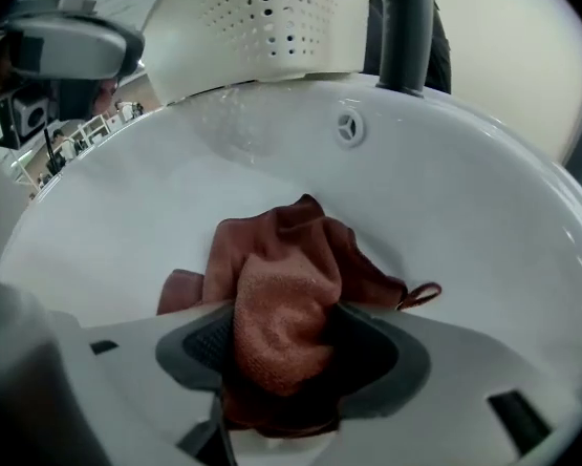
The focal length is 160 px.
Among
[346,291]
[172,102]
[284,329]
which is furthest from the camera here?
[172,102]

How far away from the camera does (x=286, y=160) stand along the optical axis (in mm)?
189

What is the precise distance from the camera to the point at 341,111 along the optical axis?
10.4 cm

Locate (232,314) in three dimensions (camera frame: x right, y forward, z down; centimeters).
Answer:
(-3.1, 7.8, 4.4)

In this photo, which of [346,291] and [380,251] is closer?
[346,291]

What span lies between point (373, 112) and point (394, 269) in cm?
11.9

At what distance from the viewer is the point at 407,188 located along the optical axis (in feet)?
0.29

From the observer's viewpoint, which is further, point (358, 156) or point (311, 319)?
point (358, 156)

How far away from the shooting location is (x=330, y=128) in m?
0.12

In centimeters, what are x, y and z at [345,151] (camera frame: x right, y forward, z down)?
(4.6, 11.8, -6.7)

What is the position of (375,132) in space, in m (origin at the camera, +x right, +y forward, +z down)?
(0.060, 0.091, -0.069)

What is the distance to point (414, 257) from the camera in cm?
9.7

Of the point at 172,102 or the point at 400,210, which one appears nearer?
the point at 400,210

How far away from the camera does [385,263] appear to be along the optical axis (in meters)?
0.12

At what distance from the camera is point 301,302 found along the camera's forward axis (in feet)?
0.28

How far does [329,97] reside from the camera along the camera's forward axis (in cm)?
10.5

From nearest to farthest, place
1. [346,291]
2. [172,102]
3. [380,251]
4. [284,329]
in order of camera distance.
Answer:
[284,329] → [346,291] → [380,251] → [172,102]

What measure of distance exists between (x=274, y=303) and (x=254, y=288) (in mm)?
14

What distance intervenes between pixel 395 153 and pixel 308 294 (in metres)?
0.10

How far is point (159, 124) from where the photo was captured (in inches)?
7.66

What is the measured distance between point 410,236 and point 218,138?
0.30 metres

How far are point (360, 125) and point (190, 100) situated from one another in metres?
0.27

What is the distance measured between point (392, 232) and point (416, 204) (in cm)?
2.9
